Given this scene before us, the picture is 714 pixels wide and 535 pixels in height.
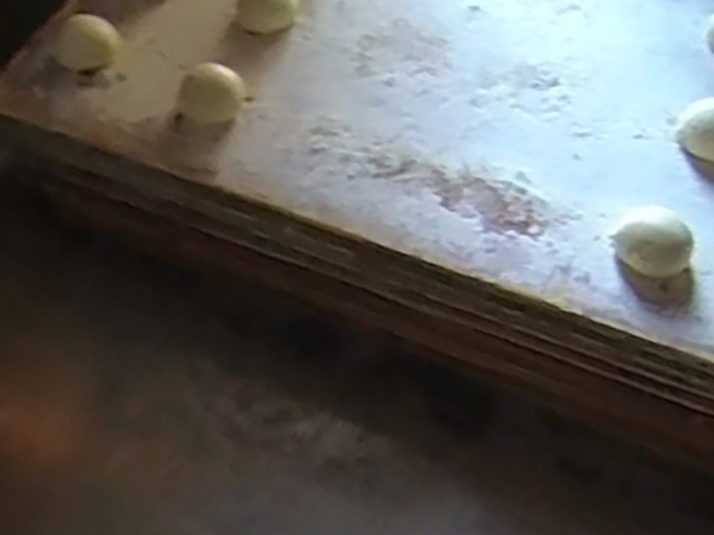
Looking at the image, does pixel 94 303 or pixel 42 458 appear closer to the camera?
pixel 42 458

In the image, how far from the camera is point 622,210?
0.535 m

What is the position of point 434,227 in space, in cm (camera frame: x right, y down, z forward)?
(4.8, -2.5, 52.6)

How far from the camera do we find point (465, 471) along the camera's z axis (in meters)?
0.539

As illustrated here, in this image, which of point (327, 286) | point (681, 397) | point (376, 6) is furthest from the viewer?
point (376, 6)

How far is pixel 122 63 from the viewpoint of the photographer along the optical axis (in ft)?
1.959

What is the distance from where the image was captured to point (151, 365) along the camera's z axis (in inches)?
22.64

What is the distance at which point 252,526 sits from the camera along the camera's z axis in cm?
51.4

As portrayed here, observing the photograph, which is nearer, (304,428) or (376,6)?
(304,428)

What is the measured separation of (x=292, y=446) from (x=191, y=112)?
23.3 cm

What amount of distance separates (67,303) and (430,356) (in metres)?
0.262

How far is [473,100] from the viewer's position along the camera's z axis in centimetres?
59.1

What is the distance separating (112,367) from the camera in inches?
22.74

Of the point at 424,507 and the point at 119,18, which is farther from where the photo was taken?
the point at 119,18

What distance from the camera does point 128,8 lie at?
63.2 cm

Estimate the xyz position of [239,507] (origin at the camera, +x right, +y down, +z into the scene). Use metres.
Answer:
(-0.073, 0.148, 0.518)

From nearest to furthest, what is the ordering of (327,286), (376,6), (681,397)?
(681,397) < (327,286) < (376,6)

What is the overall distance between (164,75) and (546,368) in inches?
13.06

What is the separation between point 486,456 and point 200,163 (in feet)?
0.873

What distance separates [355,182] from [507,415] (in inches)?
7.12

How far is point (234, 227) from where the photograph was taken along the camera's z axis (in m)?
0.569

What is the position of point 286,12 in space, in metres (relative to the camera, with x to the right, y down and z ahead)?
(-0.053, -0.191, 0.629)

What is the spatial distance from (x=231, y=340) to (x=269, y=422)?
0.072 meters
